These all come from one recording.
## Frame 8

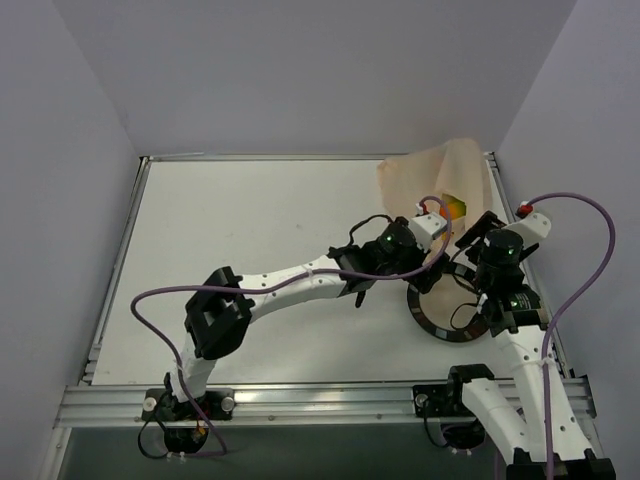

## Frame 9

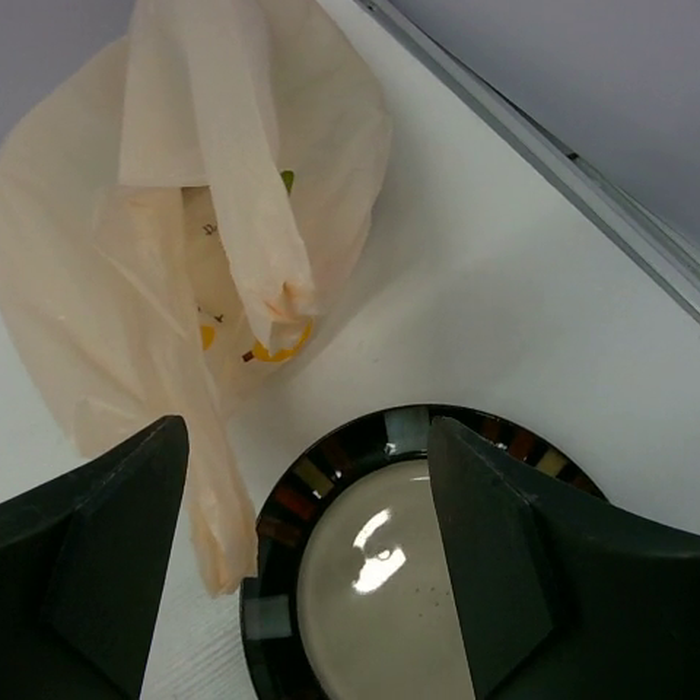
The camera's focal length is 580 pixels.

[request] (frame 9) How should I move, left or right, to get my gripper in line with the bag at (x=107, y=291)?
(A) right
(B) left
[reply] B
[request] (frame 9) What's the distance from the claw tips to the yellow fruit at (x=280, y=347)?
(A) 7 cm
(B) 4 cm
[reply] A
